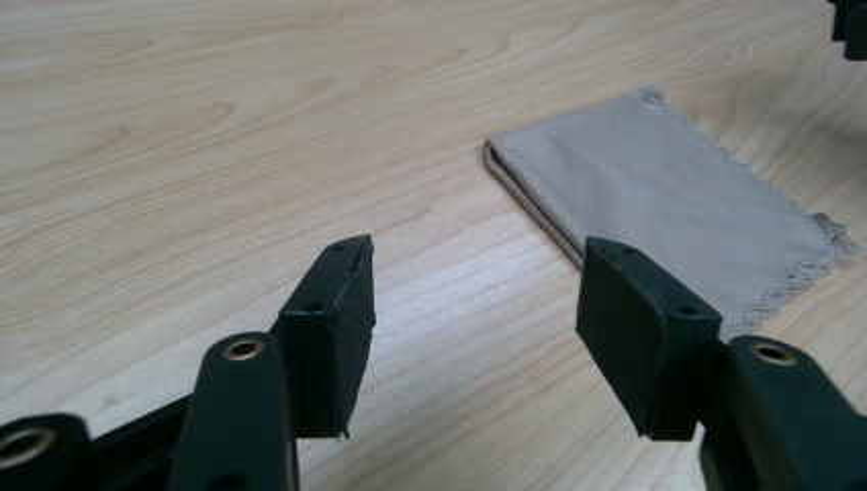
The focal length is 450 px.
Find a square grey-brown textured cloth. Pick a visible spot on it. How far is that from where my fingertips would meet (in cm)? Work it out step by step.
Where the fingertips would meet: pixel (471, 275), depth ≈ 11.4 cm
Square grey-brown textured cloth: pixel (612, 170), depth ≈ 21.0 cm
Ahead = object depth - fingertip depth = 21.0 - 11.4 = 9.6 cm
Right of the fingertips ≈ 7.5 cm
Down from the fingertips ≈ -4.3 cm
Distance = sqrt(ahead^2 + right^2 + down^2) = sqrt(9.6^2 + 7.5^2 + (-4.3)^2) = 12.9 cm
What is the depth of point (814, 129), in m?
0.264
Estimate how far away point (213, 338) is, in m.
0.139
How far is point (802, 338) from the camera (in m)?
0.171
